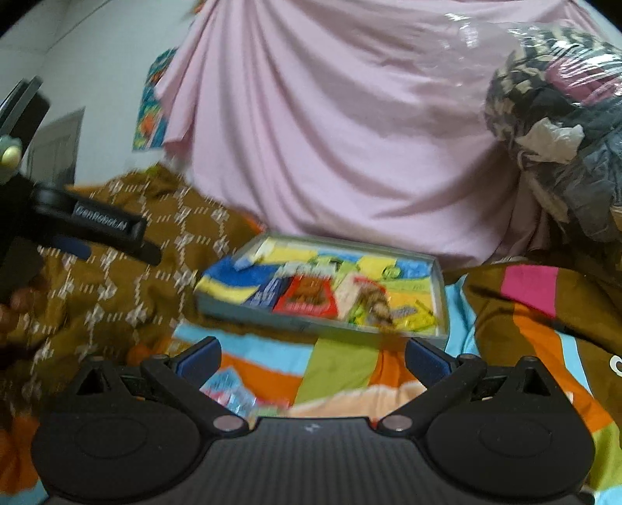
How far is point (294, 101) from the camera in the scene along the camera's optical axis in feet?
1.881

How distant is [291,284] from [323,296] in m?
0.058

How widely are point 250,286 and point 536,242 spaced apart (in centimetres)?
55.2

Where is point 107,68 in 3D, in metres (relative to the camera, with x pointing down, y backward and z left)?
(-0.870, -0.762, 0.887)

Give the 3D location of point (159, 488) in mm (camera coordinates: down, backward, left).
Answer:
(37, -33, 26)

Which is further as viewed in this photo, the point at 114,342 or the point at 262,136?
the point at 262,136

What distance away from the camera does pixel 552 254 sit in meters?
0.438

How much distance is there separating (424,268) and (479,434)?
1.624 ft

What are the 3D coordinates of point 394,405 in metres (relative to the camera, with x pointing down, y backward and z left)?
(0.146, -0.279, -0.087)

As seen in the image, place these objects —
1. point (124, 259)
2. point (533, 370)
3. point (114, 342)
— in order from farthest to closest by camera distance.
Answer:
point (124, 259), point (114, 342), point (533, 370)

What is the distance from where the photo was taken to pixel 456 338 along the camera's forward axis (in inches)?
13.78

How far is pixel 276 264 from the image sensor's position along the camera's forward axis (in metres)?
0.531

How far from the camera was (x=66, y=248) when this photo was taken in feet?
0.661

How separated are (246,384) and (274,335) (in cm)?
8.0

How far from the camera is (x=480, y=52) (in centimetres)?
38.8

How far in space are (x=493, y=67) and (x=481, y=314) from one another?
51.7 centimetres

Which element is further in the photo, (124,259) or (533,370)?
(124,259)

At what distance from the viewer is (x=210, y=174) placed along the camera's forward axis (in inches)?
24.72

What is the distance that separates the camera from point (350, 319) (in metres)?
0.360

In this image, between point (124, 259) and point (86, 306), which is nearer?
point (86, 306)

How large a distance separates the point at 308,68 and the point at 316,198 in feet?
1.046

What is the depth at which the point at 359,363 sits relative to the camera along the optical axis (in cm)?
32.2

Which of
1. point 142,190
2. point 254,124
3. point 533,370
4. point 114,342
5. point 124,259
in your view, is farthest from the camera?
point 254,124
